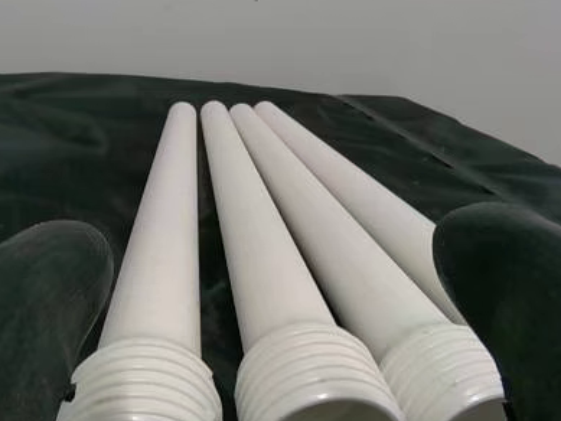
Comparing how far point (309, 366) and point (488, 241) are from the camera, the farther is point (309, 366).
Point (126, 359) sits 160 millimeters from the camera.
In camera coordinates, point (188, 212) has a depth of 289 millimeters.
